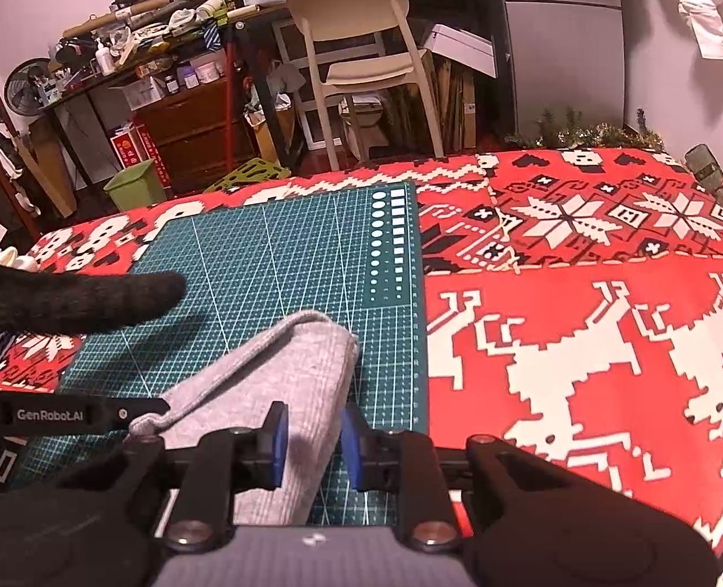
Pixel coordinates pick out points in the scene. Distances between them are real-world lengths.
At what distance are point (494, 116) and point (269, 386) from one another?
5.584 ft

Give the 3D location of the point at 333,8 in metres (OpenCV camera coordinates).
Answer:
(-0.054, -0.800, 0.964)

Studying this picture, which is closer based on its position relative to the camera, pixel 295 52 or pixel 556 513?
pixel 556 513

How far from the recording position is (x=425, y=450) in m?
0.09

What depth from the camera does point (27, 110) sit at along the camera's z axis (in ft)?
5.29

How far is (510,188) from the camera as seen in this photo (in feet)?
1.26

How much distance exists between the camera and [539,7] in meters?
1.13

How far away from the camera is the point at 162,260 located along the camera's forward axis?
40.2 centimetres

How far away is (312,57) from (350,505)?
1216mm

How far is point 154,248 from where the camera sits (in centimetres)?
42.5

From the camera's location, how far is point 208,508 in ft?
0.19

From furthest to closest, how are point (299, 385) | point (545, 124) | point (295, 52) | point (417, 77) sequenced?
point (295, 52)
point (545, 124)
point (417, 77)
point (299, 385)

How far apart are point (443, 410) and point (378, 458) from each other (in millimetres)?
137

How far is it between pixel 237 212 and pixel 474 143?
1.43 metres

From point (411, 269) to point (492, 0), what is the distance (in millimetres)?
1435

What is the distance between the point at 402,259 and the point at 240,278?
0.454 feet

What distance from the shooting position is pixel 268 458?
0.09 meters

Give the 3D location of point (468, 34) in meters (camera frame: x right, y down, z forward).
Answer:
(0.422, -0.959, 1.295)

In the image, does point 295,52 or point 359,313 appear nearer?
point 359,313

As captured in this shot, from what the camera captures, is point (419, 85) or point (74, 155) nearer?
point (419, 85)

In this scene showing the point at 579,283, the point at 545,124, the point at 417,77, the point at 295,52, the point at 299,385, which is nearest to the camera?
the point at 299,385

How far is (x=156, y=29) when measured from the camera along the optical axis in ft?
4.56

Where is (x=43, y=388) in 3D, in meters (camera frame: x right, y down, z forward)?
(-0.282, 0.084, 0.285)
